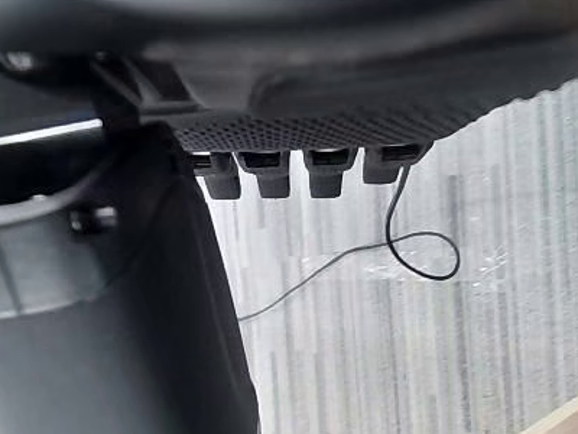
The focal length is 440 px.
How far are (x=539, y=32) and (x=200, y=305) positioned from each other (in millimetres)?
56

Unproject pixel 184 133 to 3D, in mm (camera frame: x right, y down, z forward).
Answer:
(-17, -13, 71)

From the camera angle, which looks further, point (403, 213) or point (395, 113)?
point (403, 213)

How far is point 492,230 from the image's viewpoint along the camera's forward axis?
74.1 centimetres

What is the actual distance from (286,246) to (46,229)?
3.633ft

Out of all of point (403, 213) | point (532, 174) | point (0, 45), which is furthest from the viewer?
point (403, 213)

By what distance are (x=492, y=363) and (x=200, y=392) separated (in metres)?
0.798

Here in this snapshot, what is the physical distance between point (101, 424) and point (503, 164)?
0.782 metres

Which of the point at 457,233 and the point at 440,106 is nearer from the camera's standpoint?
the point at 440,106

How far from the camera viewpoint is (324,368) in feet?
3.418

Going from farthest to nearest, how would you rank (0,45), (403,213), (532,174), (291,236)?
(291,236) → (403,213) → (532,174) → (0,45)

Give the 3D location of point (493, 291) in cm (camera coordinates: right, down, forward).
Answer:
(34.9, 12.7, 73.5)

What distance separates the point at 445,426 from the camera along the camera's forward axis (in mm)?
795

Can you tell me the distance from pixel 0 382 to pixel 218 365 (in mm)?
28

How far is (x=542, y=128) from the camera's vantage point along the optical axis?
679 mm

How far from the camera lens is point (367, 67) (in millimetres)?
57

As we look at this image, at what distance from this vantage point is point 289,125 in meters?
0.071

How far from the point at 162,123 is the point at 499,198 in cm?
76.5

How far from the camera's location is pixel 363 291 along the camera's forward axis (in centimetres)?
95.5

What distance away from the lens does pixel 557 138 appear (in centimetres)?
66.3

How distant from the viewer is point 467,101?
6.5 cm

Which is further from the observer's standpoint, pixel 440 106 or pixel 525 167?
pixel 525 167

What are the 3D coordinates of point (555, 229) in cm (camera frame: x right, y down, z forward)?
(40.2, 2.0, 66.1)
